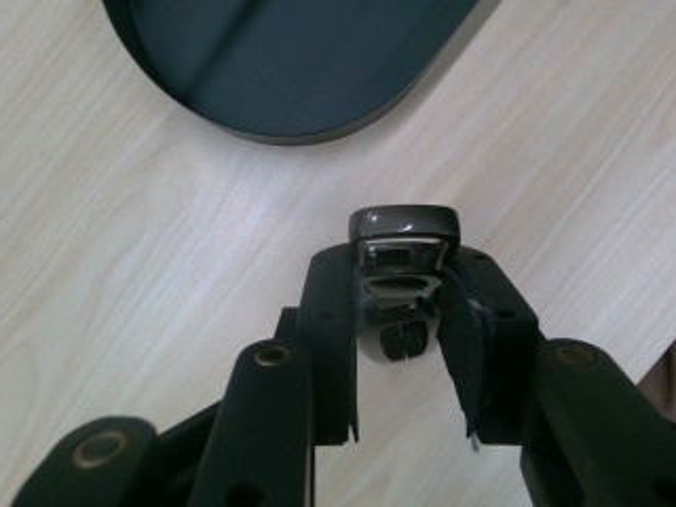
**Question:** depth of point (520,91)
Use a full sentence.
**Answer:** Along the camera's viewing axis, point (520,91) is 0.216 m out.

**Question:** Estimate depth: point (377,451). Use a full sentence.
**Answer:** The camera sees point (377,451) at a depth of 0.234 m.

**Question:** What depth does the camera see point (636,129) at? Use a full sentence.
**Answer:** From the viewpoint of this photo, point (636,129) is 0.217 m away.

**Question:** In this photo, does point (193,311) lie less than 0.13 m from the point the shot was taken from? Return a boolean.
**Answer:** false

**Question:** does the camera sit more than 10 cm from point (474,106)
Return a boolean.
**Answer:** true

